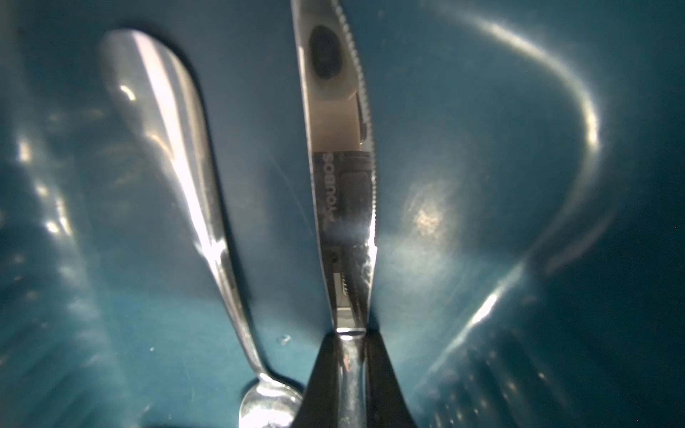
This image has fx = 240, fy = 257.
<question>Sideways distance, fingertips to the small shiny silver metal spoon near x=148, y=82, in centimeters? Number only. Count right as positive.</question>
<answer>-3.8</answer>
